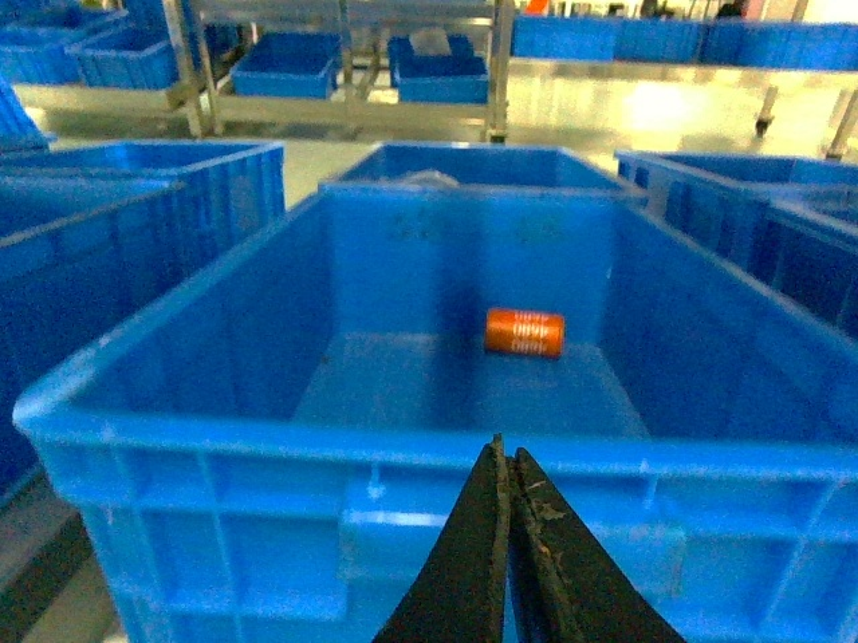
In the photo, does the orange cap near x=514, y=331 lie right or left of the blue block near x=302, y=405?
right
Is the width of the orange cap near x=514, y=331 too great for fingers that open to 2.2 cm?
yep
